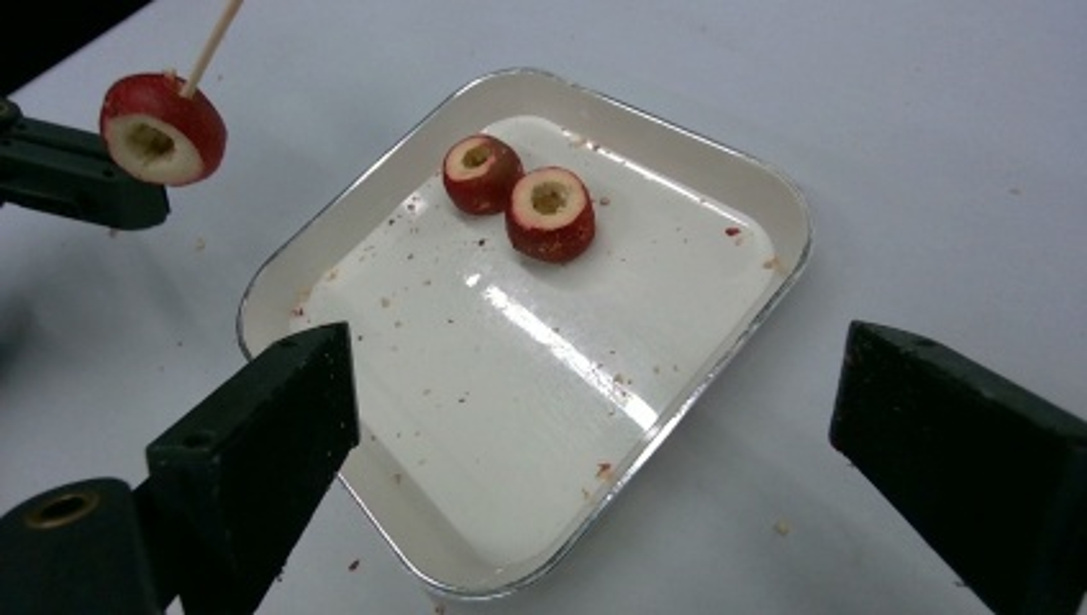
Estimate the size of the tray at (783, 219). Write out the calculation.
True size: about 15.1 cm
Edges: (345, 486), (666, 124)
Apparent size = sqrt((666 - 345)^2 + (486 - 124)^2) = 484 px
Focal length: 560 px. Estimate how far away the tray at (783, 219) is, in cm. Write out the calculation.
Distance = focal length * true size / apparent size = 560 * 15.1 / 484 = 17.5 cm
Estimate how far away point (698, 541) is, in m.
0.139
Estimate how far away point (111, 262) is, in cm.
26.3
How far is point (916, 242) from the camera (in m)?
0.162
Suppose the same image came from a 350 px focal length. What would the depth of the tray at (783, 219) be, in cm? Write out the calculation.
Distance = focal length * true size / apparent size = 350 * 15.1 / 484 = 10.9 cm
